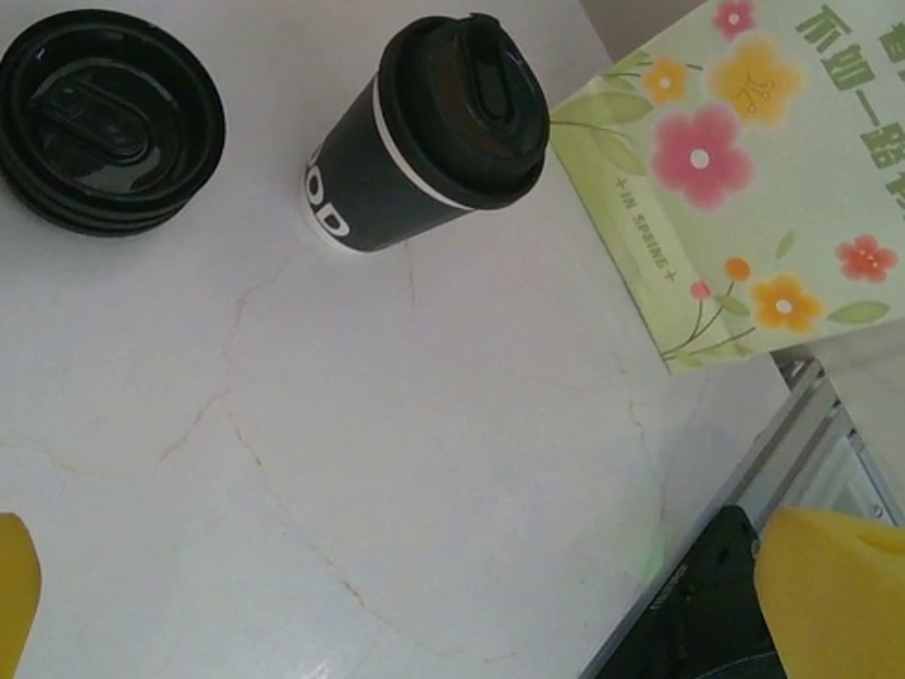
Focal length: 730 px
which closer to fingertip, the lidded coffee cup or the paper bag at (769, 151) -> lidded coffee cup
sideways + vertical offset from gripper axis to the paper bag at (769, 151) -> 22.1 cm to the right; 4.2 cm down
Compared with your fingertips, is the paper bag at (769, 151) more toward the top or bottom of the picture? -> top
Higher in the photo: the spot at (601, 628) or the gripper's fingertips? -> the gripper's fingertips
